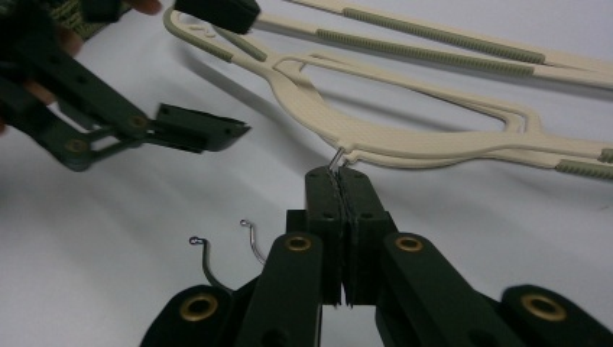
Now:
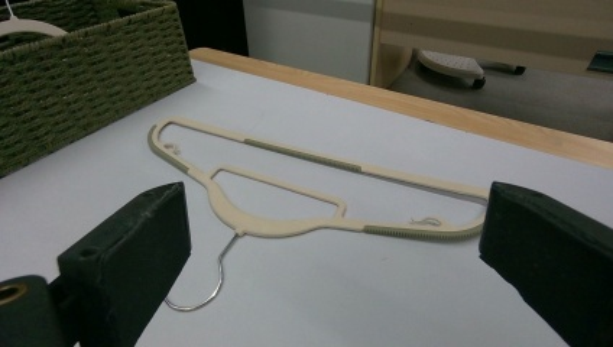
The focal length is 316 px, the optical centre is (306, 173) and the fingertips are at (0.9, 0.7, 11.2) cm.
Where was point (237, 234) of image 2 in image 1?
[342, 149]
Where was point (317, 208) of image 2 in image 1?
[473, 123]
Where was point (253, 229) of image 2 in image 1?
[371, 142]
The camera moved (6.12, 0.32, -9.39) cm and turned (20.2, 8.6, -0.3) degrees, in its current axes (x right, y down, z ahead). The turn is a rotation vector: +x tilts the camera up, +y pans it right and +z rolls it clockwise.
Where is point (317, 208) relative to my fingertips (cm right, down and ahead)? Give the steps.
In image 1: (473, 123)
Lens distortion: small
With the camera's turn undone = (473, 123) rotated by (-20.2, -8.6, 0.3) degrees = (417, 236)
Disparity in x = 417 - 317 = 100 px
Pixels from centre = 417 - 306 = 111 px
Depth = (focal length * move right - pixels from centre * move ahead) / disparity = (316 * 6.12 - 111 * (-9.39)) / 100 = (1933.92 - (-1042.29)) / 100 = 2976.21 / 100 = 29.8 cm
Right of the camera = (x - centre x) * depth / focal length = (317 - 306) * 29.8 / 316 = 1.0 cm
Down from the camera = (y - centre y) * depth / focal length = (208 - 173) * 29.8 / 316 = 3.3 cm
Offset = (right, down, depth) - fingertips = (1.0, 3.3, 29.8) - (0.9, 0.7, 11.2) = (0.1, 2.6, 18.6) cm
Would the fingertips close on that exact spot? no
